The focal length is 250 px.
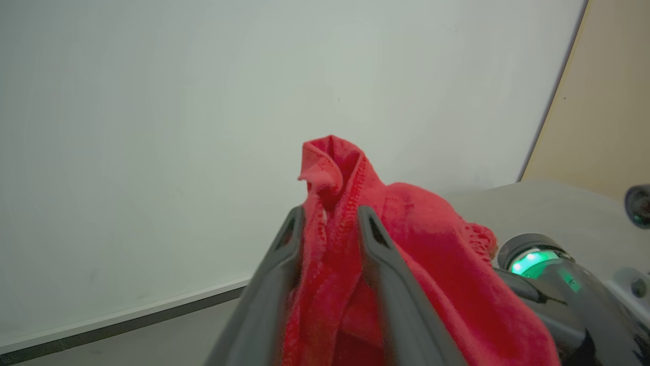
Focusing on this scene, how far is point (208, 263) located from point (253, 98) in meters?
0.444

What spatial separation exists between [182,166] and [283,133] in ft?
0.818

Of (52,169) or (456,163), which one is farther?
(456,163)

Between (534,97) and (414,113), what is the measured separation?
2.953 feet

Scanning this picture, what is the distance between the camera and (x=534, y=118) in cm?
132.9

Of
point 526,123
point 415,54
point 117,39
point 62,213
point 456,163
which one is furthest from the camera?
point 526,123

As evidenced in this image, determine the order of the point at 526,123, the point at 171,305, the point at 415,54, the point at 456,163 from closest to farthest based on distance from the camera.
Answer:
the point at 171,305 < the point at 415,54 < the point at 456,163 < the point at 526,123

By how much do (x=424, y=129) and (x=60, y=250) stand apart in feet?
3.495

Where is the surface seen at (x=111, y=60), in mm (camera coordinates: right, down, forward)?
(-383, -242, 420)

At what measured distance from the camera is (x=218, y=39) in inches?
19.36

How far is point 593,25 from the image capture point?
1.013 metres

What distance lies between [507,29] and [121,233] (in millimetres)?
1424

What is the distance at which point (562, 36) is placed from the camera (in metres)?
1.156

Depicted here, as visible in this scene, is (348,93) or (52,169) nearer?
(52,169)

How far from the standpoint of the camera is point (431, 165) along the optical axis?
1.012m

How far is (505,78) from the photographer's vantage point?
104.1 centimetres

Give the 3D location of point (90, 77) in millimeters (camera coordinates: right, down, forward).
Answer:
(-417, -210, 413)

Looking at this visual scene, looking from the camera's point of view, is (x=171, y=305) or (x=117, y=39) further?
(x=171, y=305)

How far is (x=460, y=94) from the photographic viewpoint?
3.070 feet

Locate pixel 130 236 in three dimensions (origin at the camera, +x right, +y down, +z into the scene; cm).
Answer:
(-43.8, 9.2, 54.1)

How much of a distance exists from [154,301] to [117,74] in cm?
53.8

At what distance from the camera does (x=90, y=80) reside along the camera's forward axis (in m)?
0.415

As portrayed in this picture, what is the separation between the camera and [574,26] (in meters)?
1.167
